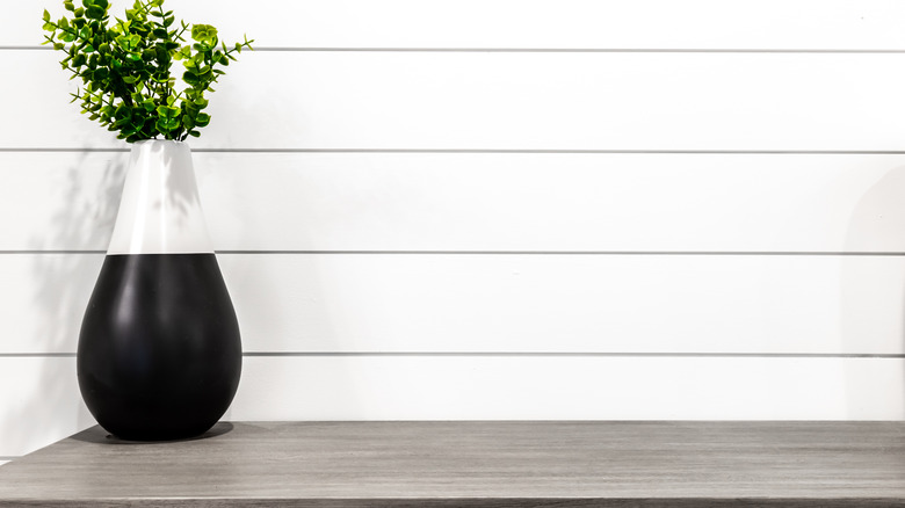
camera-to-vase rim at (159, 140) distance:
1.70 m
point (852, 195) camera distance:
1.88 m
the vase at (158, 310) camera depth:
1.65 m
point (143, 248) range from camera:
1.67 m
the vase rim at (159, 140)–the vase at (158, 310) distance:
0.23 m
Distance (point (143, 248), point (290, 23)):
0.43 m
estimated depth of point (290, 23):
1.89 m
